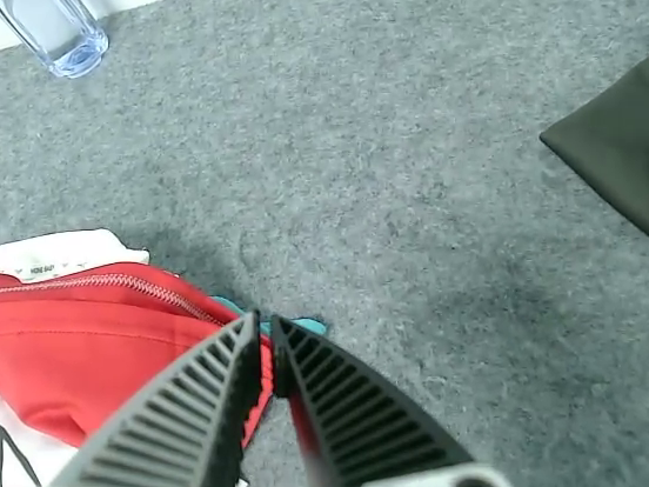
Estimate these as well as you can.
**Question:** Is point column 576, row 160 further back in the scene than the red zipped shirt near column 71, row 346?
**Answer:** Yep

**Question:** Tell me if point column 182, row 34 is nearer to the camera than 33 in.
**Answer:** Yep

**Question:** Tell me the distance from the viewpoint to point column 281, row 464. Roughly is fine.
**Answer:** 12 in

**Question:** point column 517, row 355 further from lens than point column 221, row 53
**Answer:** Nope

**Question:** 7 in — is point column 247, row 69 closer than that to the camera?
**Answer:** Nope

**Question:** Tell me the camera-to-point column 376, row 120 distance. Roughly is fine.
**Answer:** 15 in

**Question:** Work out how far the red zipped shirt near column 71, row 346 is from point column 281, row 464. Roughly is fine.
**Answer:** 5 in

